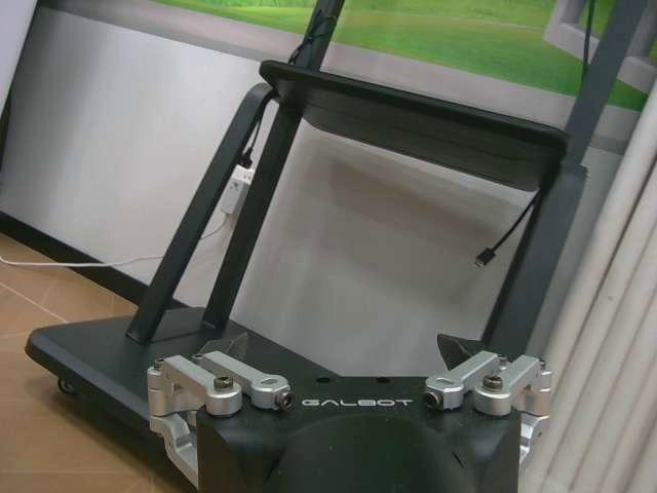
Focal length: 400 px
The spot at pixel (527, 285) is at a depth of fifty-one centimetres.
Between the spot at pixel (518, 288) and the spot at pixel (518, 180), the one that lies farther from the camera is the spot at pixel (518, 180).
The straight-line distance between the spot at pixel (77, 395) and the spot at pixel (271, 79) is fifty-eight centimetres.
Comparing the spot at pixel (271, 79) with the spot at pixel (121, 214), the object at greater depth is the spot at pixel (121, 214).
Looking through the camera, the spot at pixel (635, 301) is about sixty centimetres away.
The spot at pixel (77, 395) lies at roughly sixty-one centimetres from the camera.
